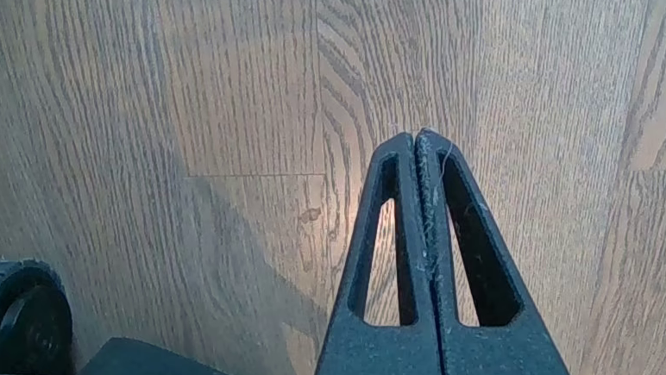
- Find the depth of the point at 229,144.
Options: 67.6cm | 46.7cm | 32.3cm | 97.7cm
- 46.7cm
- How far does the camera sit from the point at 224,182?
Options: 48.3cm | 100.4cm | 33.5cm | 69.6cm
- 48.3cm
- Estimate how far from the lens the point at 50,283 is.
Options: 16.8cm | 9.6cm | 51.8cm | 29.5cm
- 51.8cm
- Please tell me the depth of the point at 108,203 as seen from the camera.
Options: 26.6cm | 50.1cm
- 50.1cm
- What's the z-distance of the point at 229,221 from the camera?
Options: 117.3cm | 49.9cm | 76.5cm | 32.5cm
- 49.9cm
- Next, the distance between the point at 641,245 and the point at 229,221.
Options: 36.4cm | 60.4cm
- 36.4cm
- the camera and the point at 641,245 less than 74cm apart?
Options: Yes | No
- Yes
